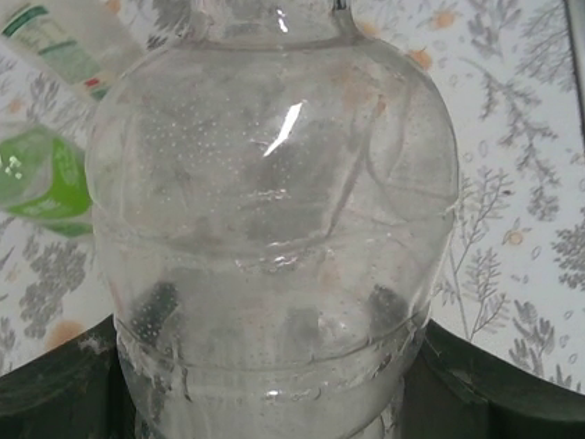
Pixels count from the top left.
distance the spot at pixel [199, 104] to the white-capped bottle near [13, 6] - 370 mm
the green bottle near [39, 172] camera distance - 345 mm
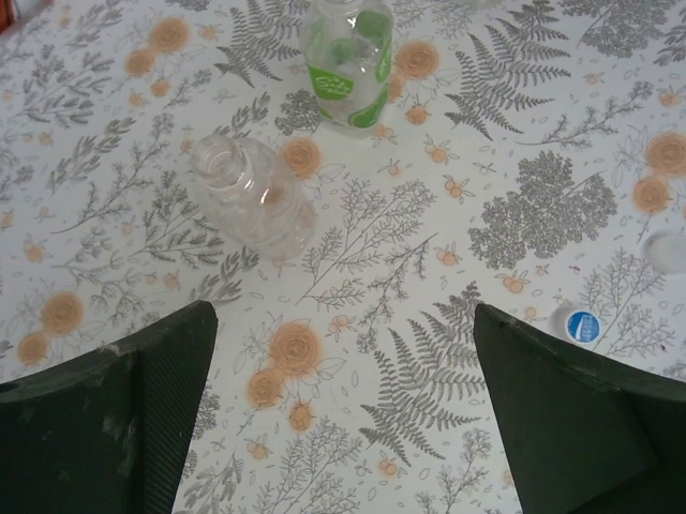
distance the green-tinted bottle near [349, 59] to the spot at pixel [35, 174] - 338 mm
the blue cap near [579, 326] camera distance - 330 mm
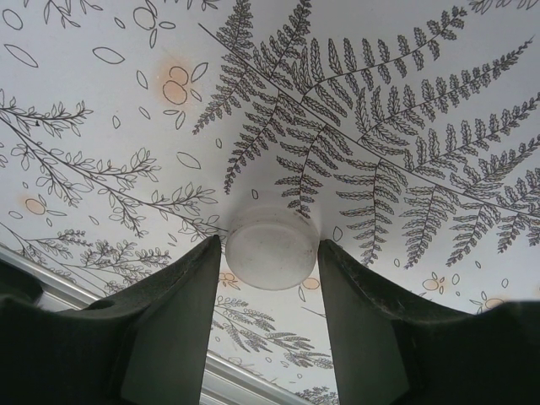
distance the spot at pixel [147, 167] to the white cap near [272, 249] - 61 mm
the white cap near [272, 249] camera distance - 136 mm
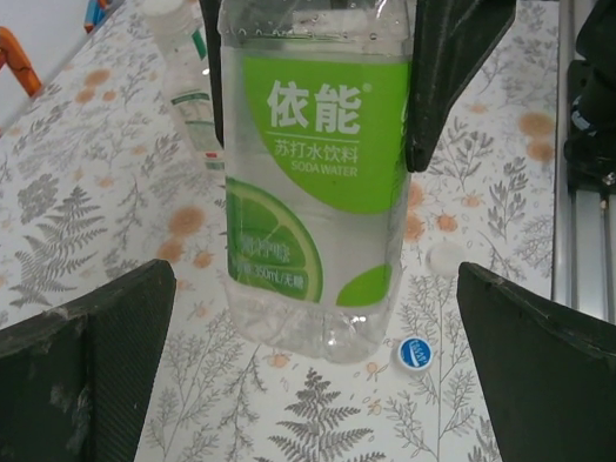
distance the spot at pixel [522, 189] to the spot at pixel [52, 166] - 562 mm
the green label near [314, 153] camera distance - 126 mm
